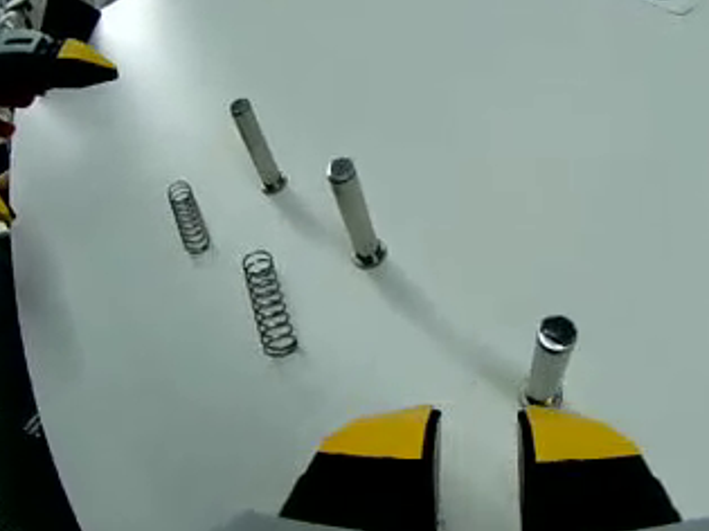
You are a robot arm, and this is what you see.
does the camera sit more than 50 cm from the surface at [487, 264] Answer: No.
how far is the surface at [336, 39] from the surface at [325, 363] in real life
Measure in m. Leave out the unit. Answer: 0.280
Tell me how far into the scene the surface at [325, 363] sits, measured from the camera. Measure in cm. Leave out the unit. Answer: 20.2
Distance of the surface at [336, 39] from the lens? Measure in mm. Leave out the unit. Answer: 366
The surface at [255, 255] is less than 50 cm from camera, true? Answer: Yes.
